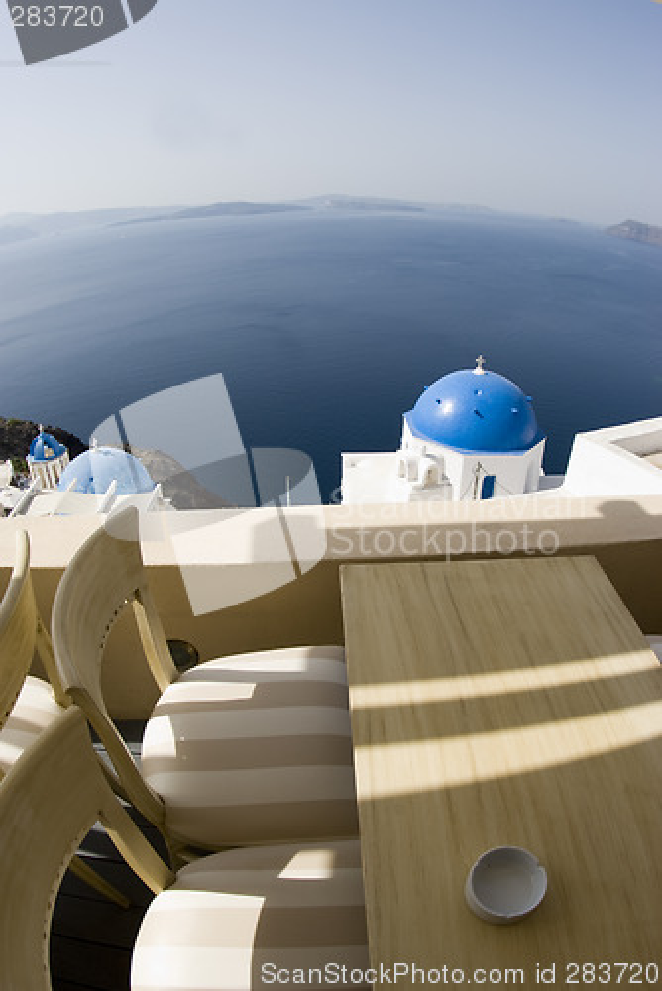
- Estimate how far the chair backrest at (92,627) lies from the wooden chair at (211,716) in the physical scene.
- Somewhere around 0.29 m.
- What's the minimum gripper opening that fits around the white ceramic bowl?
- It's about 0.09 m across.
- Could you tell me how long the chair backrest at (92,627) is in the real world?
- I'd put the chair backrest at (92,627) at 0.45 m.
